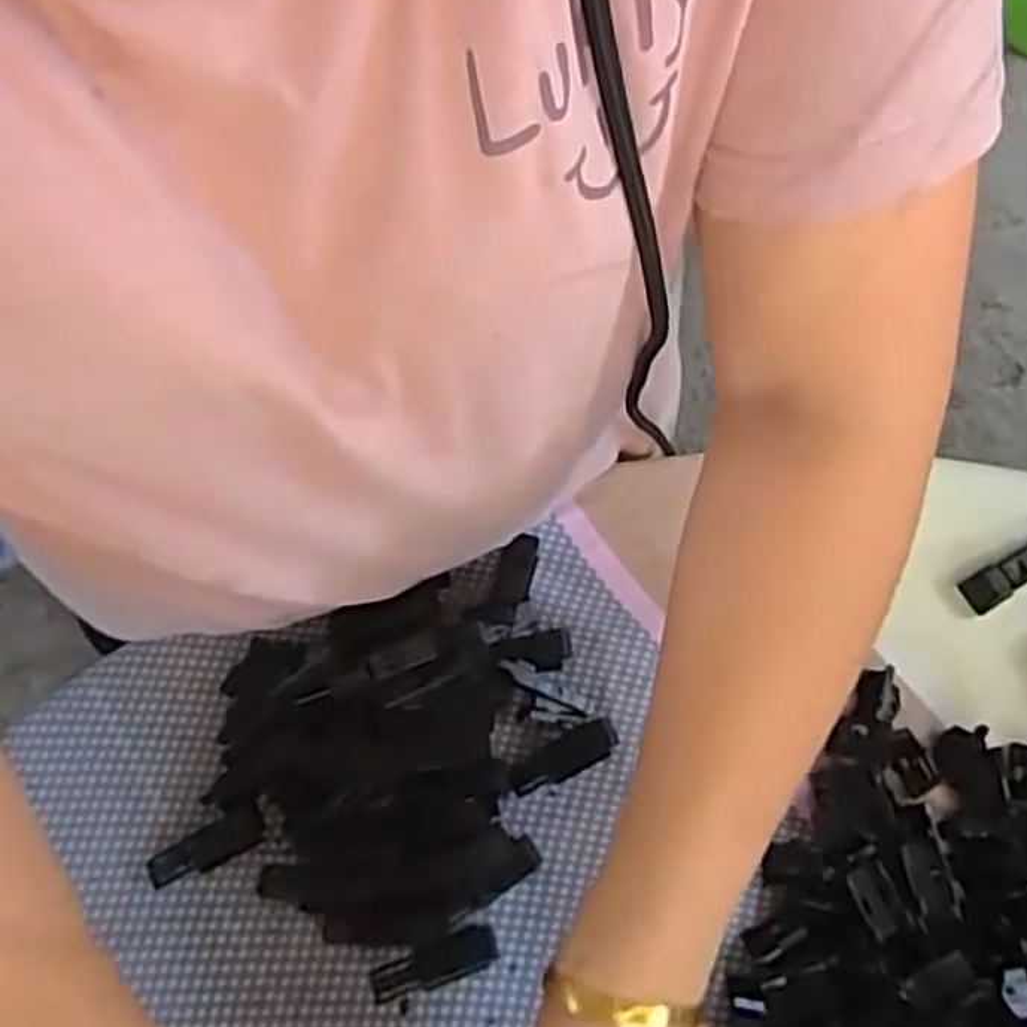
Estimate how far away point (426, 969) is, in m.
0.405
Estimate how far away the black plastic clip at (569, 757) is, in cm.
45.5
